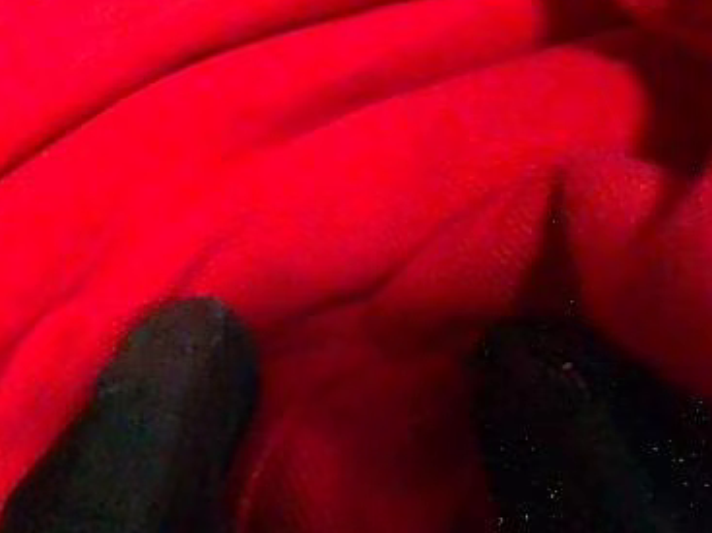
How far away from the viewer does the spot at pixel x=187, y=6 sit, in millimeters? 111 mm
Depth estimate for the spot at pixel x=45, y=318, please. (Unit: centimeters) 9.8 cm
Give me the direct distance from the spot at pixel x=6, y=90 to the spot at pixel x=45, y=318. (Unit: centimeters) 3.4 cm
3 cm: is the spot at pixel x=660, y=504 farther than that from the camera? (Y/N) Y
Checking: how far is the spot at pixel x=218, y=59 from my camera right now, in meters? 0.109 m
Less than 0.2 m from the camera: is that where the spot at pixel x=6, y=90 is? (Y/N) Y
